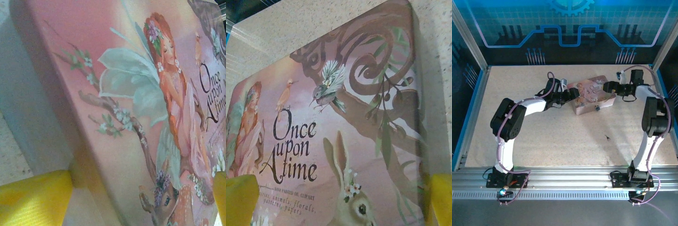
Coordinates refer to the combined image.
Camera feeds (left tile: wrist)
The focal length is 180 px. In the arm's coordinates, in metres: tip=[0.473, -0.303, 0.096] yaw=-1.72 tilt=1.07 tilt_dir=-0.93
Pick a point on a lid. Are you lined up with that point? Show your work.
Lid: at (130, 108)
Where the gripper would land if lowered vertically: (141, 179)
Gap right in the picture ≈ -0.015 m
Gap up in the picture ≈ 0.034 m
Picture right, in the arm's axes = (cos(yaw), sin(yaw)) = (cos(-1.72), sin(-1.72)) = (-0.149, -0.989)
Picture up, in the arm's axes = (-sin(yaw), cos(yaw)) = (0.989, -0.149)
Move = gap right · picture right + gap up · picture up = -0.015 · (-0.149, -0.989) + 0.034 · (0.989, -0.149) = (0.036, 0.010) m
New position = tip + move = (0.473, -0.303) + (0.036, 0.010) = (0.509, -0.293) m
Distance to move = √(0.036² + 0.010²) = 0.037 m
Lined up (within 0.02 m)? 0.037 ≥ 0.02, so no
